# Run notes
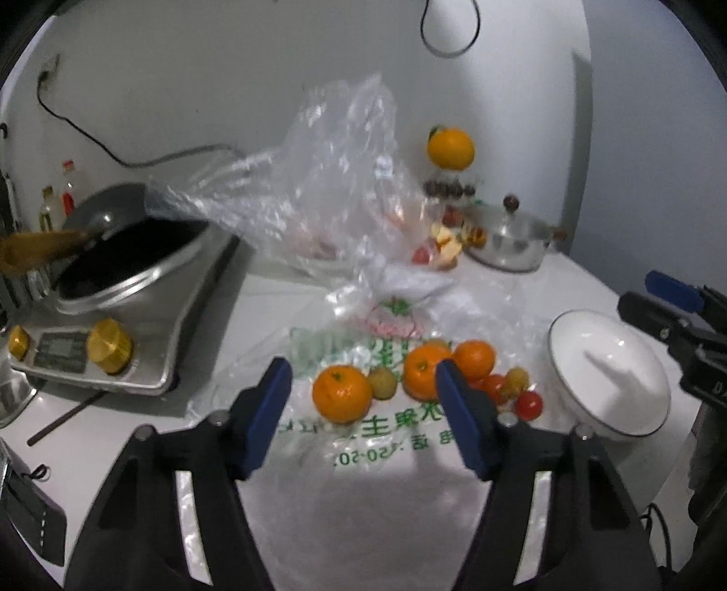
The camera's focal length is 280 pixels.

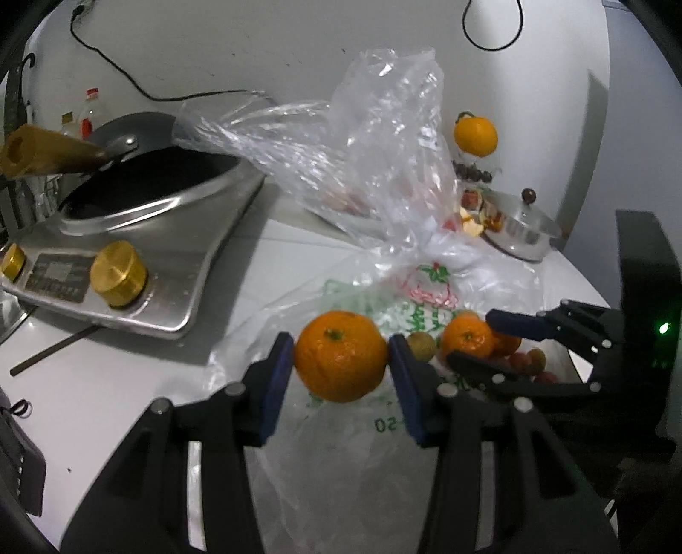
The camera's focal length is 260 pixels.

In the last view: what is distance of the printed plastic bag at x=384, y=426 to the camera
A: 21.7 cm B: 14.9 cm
B: 14.9 cm

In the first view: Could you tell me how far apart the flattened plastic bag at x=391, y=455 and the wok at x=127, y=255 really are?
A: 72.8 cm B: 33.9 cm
B: 33.9 cm

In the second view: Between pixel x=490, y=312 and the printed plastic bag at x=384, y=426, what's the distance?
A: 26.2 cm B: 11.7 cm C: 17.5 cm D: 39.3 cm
B: 11.7 cm

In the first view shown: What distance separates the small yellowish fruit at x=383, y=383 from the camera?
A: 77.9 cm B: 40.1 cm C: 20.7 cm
C: 20.7 cm

